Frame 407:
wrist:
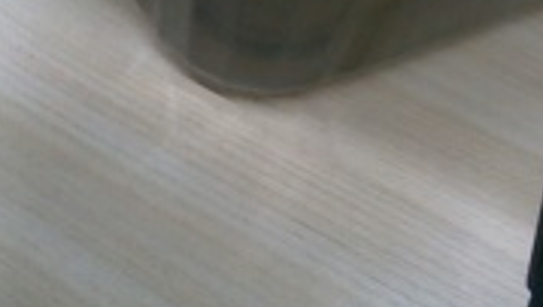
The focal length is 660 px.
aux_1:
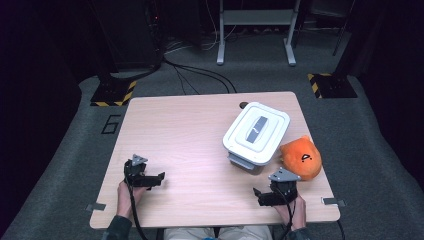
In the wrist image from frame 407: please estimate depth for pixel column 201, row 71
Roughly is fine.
151 millimeters.
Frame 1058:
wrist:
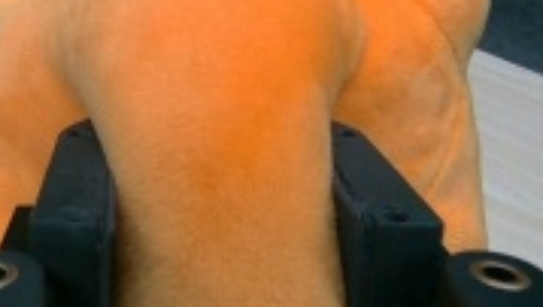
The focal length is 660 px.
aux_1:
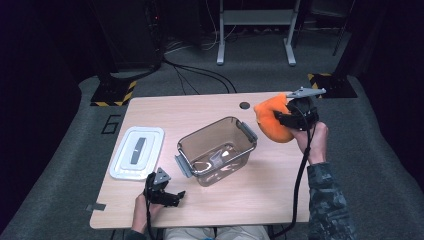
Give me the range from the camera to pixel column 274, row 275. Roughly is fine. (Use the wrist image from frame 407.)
134 millimeters.
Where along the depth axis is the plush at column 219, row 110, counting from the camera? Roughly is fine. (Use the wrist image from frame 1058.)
80 millimeters.
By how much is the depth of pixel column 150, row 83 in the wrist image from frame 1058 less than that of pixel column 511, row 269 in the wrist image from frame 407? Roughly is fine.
64 millimeters.
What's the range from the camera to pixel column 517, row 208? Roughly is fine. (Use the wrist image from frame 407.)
153 millimeters.
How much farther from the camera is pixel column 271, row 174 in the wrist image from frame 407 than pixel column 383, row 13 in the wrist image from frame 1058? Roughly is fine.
33 millimeters.
